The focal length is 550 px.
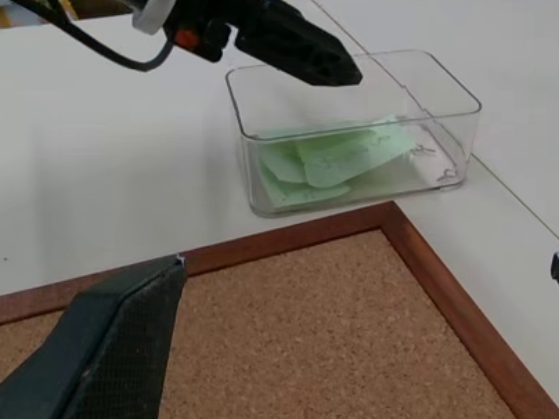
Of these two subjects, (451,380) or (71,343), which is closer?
(71,343)

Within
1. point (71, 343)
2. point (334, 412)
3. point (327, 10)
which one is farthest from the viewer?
point (327, 10)

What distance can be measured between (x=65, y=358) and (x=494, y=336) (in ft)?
0.70

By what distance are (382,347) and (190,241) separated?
0.13 meters

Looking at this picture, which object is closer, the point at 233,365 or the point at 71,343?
the point at 71,343

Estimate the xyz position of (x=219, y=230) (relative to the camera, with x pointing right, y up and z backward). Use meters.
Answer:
(-0.035, -0.012, -0.324)

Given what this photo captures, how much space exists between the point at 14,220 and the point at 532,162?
1.116 feet

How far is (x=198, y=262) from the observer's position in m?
0.28

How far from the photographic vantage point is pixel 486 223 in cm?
32.1

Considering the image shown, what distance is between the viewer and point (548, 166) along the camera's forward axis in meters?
0.36

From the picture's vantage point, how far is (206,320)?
10.02 inches

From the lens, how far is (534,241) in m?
0.31

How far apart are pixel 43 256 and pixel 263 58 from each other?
170mm

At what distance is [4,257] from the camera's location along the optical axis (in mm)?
318

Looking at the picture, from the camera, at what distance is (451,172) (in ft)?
1.14

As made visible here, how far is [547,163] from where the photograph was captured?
14.31 inches

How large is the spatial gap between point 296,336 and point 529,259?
0.14 m

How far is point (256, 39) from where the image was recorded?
12.21 inches

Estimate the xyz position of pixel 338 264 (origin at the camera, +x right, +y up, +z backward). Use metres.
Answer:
(0.030, -0.029, -0.279)

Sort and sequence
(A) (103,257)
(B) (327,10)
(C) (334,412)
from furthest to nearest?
(B) (327,10)
(A) (103,257)
(C) (334,412)

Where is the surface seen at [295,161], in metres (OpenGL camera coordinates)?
(0.010, 0.028, -0.324)

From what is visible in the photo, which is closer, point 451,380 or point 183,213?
point 451,380

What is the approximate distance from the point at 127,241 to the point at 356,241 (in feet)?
0.43
